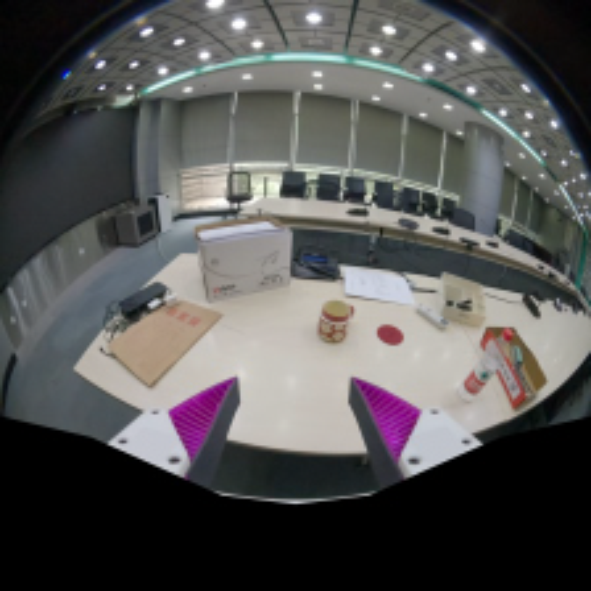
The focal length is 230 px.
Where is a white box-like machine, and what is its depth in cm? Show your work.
Pixel: (244, 257)
Edge pixels: (200, 266), (292, 252)
Size in the image = √((292 − 200)² + (266 − 252)²) = 93 px
Real size ≈ 31.8 cm
Depth = focal length × real size / size in the image = 230 × 31.8 / 93 = 78.6 cm
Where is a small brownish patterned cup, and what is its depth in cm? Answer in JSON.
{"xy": [336, 317], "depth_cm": 59.5}
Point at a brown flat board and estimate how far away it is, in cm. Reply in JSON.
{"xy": [164, 339], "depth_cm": 58.8}
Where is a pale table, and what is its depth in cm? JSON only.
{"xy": [278, 370], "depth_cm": 54.6}
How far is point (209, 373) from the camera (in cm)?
51.6
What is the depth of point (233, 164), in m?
4.489
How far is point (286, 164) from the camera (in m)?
4.625
